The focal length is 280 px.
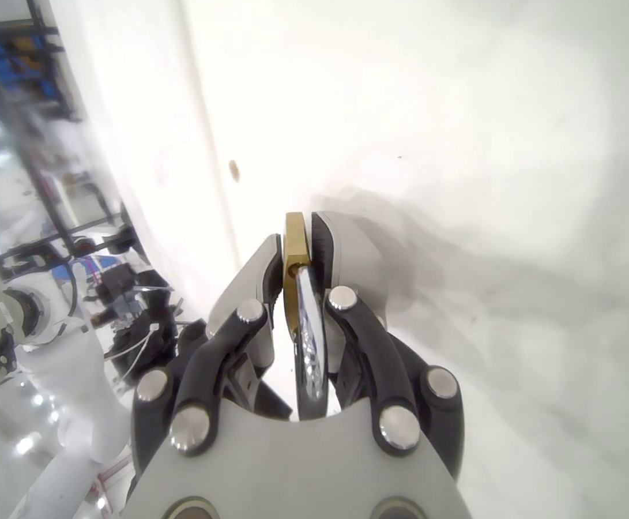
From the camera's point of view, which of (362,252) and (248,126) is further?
(248,126)

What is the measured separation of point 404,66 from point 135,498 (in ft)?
0.385

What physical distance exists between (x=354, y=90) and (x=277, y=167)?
5.6cm

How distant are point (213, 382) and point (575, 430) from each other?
11.3 centimetres

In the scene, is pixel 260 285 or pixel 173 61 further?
pixel 173 61

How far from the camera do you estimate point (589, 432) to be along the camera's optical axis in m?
0.085

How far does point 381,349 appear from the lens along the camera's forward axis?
0.246 ft

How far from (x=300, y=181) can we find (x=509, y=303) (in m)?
0.091

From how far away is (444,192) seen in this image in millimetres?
83

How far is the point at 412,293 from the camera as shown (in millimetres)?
111

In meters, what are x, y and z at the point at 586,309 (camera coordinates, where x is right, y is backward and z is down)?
(0.070, -0.071, 0.013)

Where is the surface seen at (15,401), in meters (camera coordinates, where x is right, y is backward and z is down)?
(-3.674, -3.089, 1.770)

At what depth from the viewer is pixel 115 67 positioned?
8.56 inches

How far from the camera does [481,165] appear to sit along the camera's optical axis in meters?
0.073

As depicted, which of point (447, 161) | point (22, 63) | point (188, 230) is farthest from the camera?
point (22, 63)

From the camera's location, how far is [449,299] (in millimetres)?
100

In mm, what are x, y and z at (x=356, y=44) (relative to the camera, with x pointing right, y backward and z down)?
(13, -79, -65)

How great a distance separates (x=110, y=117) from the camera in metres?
0.295

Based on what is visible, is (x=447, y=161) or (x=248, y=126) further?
(x=248, y=126)

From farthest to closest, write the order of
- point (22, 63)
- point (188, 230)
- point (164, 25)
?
1. point (22, 63)
2. point (188, 230)
3. point (164, 25)

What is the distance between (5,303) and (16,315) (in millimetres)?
18

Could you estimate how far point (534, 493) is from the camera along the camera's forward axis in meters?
0.112
